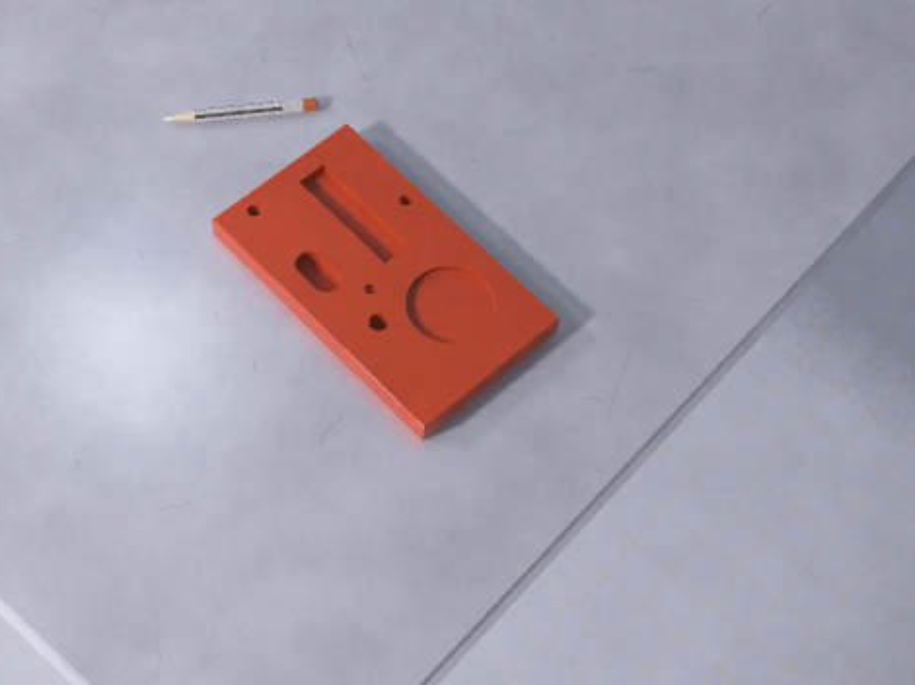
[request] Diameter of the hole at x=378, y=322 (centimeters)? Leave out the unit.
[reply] 1.1
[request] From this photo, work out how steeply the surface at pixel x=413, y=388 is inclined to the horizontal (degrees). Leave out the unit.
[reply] 0
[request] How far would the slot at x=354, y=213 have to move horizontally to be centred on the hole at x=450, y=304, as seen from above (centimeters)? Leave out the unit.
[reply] 7.9
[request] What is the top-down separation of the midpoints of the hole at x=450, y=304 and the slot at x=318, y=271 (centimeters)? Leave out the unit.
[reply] 7.5
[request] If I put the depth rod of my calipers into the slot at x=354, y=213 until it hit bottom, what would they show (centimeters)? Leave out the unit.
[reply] 0.7
